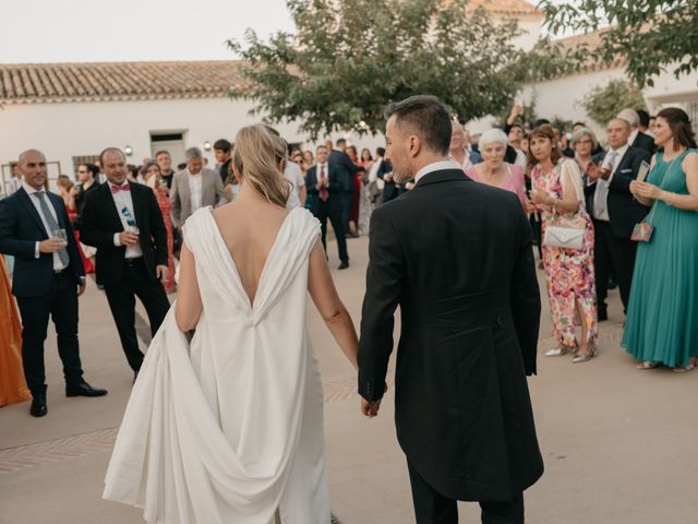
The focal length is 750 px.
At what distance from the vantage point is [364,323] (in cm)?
278

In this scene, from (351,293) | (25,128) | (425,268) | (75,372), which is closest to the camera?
(425,268)

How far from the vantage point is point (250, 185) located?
3.28 m

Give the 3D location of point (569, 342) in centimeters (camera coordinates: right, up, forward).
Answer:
(192, -70, 657)

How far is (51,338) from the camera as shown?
903 centimetres

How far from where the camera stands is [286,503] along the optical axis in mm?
3311

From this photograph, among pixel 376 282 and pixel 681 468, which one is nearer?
pixel 376 282

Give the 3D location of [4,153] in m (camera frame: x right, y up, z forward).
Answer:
(-11.55, 3.64, 25.31)

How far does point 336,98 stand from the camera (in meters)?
17.1

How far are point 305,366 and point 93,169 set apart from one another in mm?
9872

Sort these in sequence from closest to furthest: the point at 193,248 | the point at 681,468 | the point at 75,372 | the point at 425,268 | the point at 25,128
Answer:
1. the point at 425,268
2. the point at 193,248
3. the point at 681,468
4. the point at 75,372
5. the point at 25,128

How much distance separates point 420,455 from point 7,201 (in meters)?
4.46

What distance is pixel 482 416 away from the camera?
2732mm

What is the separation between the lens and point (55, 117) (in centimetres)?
2581

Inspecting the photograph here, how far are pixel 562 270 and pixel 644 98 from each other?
19.6 meters

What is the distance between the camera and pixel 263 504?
325 cm

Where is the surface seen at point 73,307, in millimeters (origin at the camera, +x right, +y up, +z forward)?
(-2318, -381, 6348)

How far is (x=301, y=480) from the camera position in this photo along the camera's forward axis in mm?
3355

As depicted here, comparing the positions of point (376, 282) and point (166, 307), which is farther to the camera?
point (166, 307)

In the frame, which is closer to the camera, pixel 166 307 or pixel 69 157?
pixel 166 307

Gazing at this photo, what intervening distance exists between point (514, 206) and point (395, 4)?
15378 mm

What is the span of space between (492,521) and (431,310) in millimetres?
879

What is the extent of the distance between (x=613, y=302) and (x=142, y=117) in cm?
2181
